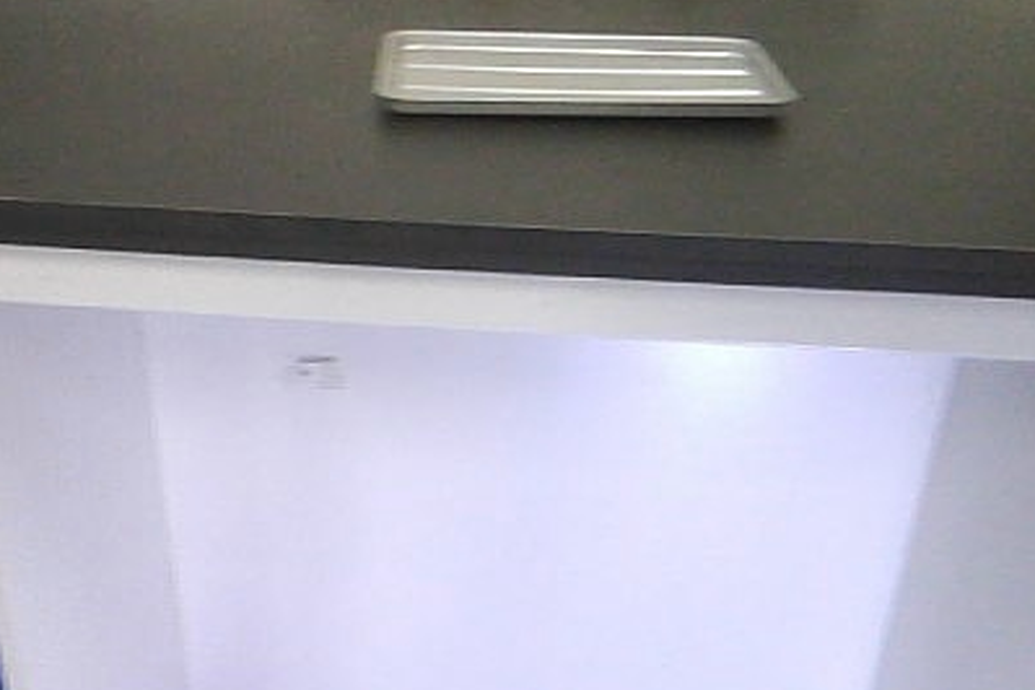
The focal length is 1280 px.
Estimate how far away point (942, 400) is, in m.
1.042
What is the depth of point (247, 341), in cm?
108.6
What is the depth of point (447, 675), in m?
1.269
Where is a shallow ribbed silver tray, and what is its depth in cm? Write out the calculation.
Location: (434, 71)
Edge pixels: (377, 71), (784, 77)
Apparent size = √((784 − 377)² + (77 − 71)²) = 407 px
Physical size ≈ 24.3 cm
Distance = focal length × physical size / apparent size = 1280 × 24.3 / 407 = 76.4 cm
